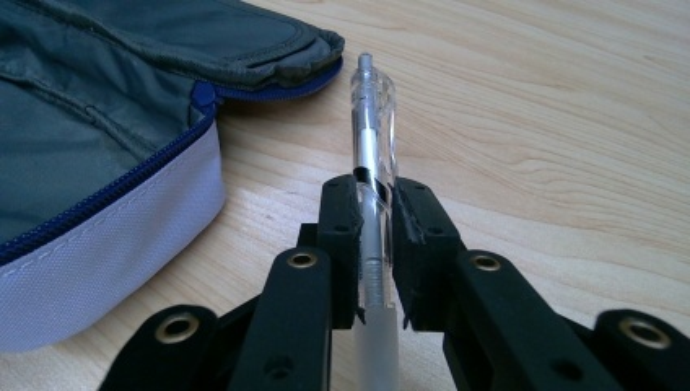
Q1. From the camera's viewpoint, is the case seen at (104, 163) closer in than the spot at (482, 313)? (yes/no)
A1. No.

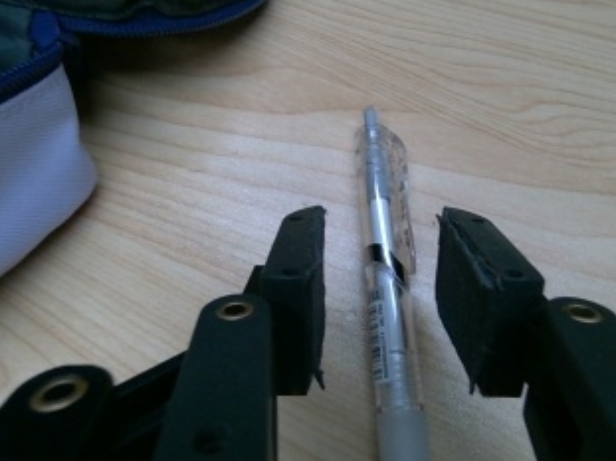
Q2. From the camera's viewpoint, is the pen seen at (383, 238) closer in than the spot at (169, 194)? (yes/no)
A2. Yes.

